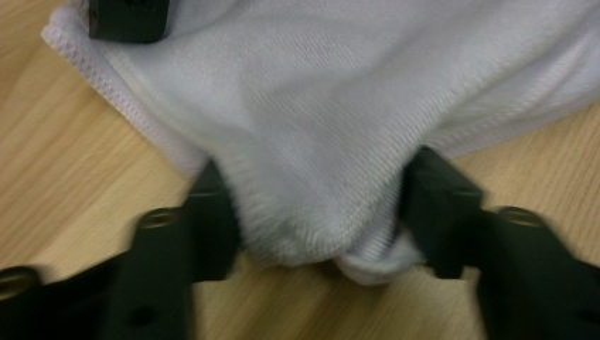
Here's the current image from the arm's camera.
**please estimate depth for pixel x=569, y=187
(in centimeters) Number only.**
11.0

**Find the depth of pixel x=173, y=21. (in centimeters) Number only.**
11.4

**Give me the range from the camera to pixel x=190, y=282. (in centimeters) Number only.**
5.4

**How far does pixel x=387, y=217 lie from the point of view of this shot in centimeters? Number only.**
8.8

**If you measured straight from pixel x=387, y=217 to pixel x=173, y=21 with a ruler, what would you get in centimeters? Number only.**
10.3

**Range to pixel x=576, y=82 in centimeters? Number only.**
10.5

